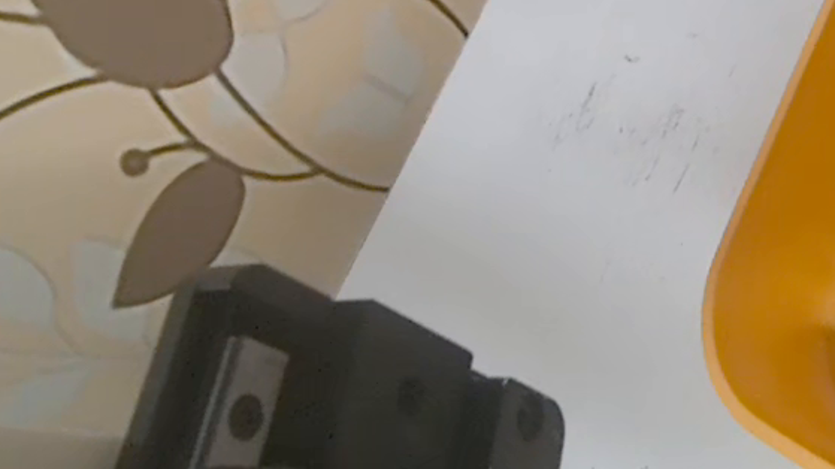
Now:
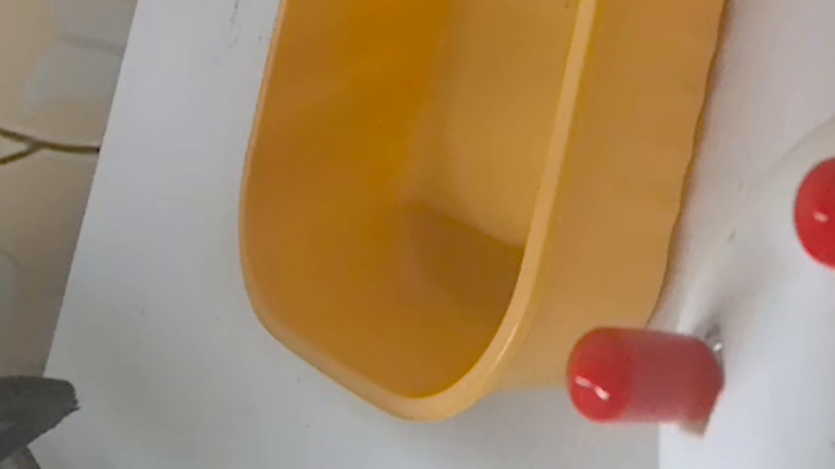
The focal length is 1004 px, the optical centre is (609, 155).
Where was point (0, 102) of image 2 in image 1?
[300, 124]
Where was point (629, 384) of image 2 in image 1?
out of view
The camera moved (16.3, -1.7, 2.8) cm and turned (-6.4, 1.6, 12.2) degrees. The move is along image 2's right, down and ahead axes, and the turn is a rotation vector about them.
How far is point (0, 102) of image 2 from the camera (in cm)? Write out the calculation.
Same point in image 1: (300, 124)
Lens distortion: small
With the camera's turn undone = (300, 124) rotated by (6.4, -1.6, -12.2) degrees = (256, 81)
Disparity in x = 256 - 0 = 256 px
Pixels from centre = 256 - 609 = -353 px
Depth = (focal length * move right - pixels from centre * move ahead) / disparity = (1004 * 16.3 - (-353) * 2.8) / 256 = (16365.2 - (-988.4)) / 256 = 17353.6 / 256 = 67.8 cm
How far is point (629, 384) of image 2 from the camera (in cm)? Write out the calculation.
Same point in image 1: out of view, so can't triangulate
Depth ~ 13.1 cm
